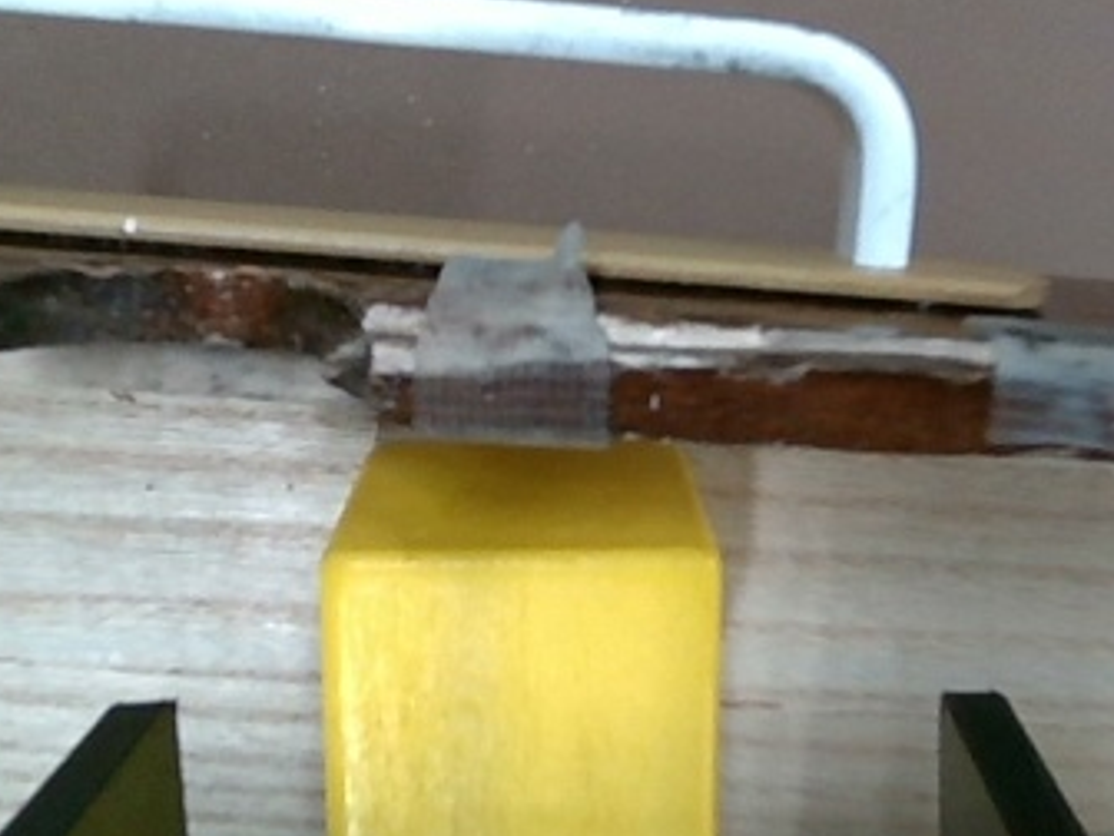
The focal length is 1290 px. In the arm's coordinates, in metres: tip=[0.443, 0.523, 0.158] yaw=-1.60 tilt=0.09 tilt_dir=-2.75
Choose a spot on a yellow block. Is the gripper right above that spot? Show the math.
Yellow block: pixel (518, 595)
Where the gripper would land: (563, 718)
Error right in the picture ≈ -0.005 m
Error up in the picture ≈ 0.024 m
Picture right, in the arm's axes = (cos(yaw), sin(yaw)) = (cos(-1.60), sin(-1.60)) = (-0.029, -1.000)
Picture up, in the arm's axes = (-sin(yaw), cos(yaw)) = (1.000, -0.029)
Move = error right * picture right + error up * picture up = -0.005 * (-0.029, -1.000) + 0.024 * (1.000, -0.029) = (0.024, 0.004) m
Goal = tip + move = (0.443, 0.523) + (0.024, 0.004) = (0.467, 0.527) m
Length of the move = sqrt(0.024^2 + 0.004^2) = 0.024 m
Lined up (within 0.02 m)? 0.024 >= 0.02, so no
